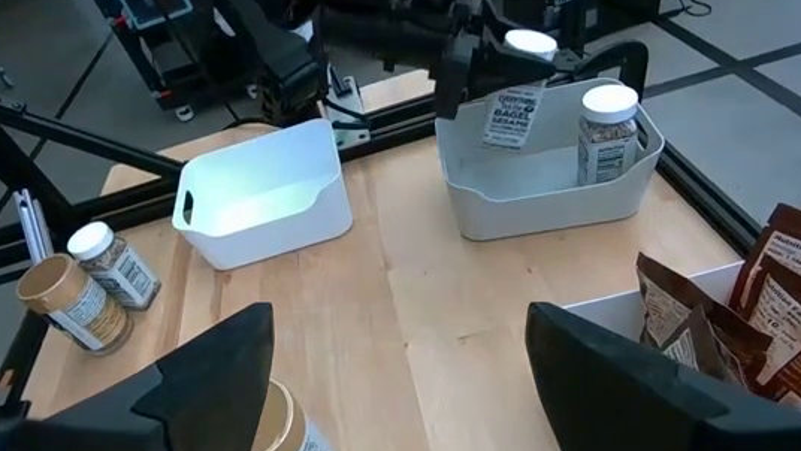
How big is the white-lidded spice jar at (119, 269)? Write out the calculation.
Physical size ≈ 11.0 cm
Opposite edges: (79, 229), (150, 300)
Size in pixels = √((150 − 79)² + (300 − 229)²) = 100 px
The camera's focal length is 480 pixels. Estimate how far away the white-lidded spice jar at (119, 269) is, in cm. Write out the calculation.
Distance = focal length × physical size / size in pixels = 480 × 11.0 / 100 = 52.8 cm
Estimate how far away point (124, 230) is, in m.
0.690
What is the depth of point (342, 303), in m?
0.492
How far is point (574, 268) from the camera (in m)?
0.449
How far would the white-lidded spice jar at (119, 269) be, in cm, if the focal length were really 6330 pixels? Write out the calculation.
Distance = focal length × physical size / size in pixels = 6330 × 11.0 / 100 = 696.3 cm
